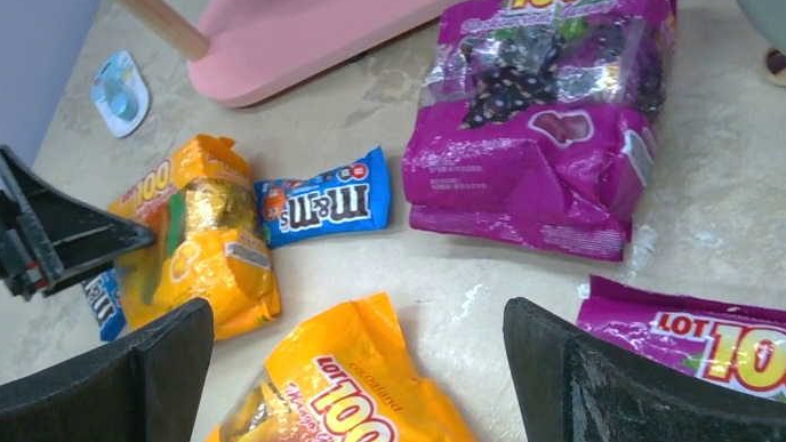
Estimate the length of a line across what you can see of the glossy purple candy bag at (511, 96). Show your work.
Physical size: about 13.8 cm
Endpoints: (425, 82), (654, 120)
Apparent size = sqrt((654 - 425)^2 + (120 - 82)^2) = 232 px
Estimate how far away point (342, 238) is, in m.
0.386
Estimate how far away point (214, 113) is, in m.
0.518
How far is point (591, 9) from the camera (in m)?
0.264
